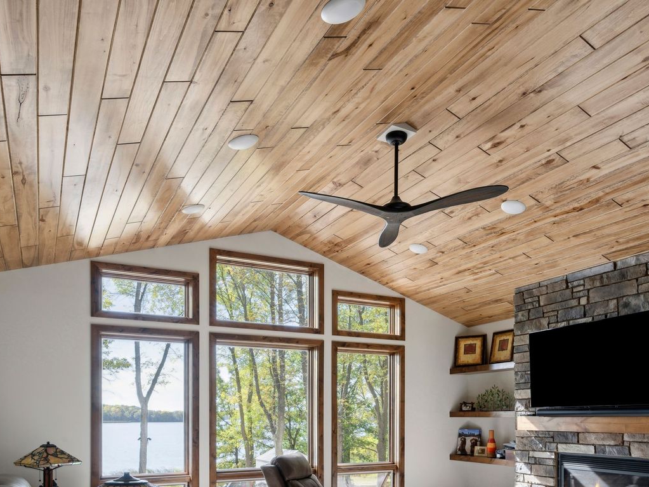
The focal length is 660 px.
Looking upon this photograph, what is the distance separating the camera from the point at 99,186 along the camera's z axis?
4287 millimetres

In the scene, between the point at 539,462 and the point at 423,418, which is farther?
the point at 423,418

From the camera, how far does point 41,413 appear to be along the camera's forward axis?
5801mm

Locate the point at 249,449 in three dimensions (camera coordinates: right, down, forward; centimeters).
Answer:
(-77, 213, 686)

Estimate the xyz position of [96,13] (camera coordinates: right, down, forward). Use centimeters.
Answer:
(-80, -81, 233)

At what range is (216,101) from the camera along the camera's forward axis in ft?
11.3

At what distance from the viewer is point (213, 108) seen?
139 inches

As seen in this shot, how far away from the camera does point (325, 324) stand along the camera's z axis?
24.7 feet

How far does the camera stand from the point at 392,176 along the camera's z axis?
5.43 meters

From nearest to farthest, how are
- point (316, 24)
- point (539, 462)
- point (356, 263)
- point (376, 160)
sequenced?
point (316, 24), point (376, 160), point (539, 462), point (356, 263)

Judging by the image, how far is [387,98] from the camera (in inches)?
162

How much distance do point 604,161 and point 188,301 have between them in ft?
13.6

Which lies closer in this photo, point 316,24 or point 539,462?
point 316,24

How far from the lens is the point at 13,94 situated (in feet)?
8.96

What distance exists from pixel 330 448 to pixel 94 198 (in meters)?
4.14

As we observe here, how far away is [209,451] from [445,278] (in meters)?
3.10

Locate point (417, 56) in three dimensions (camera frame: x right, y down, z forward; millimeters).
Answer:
(512, -1033, 3657)

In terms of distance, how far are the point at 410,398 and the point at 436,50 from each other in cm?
526

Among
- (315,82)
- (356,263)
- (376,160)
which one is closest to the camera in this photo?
(315,82)

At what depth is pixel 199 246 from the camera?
6.86 meters

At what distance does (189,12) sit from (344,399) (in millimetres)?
5839

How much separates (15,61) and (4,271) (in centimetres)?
389

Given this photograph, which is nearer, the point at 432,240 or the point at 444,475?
the point at 432,240
